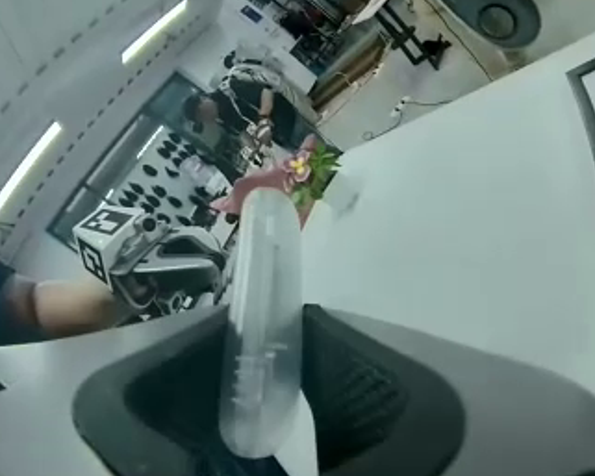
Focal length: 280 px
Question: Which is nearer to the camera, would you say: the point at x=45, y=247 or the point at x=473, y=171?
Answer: the point at x=473, y=171

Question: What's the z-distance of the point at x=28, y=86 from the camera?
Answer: 1.65 m

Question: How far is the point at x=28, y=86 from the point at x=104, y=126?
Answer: 2.01 m

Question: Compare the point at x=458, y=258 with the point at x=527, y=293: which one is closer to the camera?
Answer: the point at x=527, y=293

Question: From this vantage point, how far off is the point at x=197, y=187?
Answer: 4.48 m

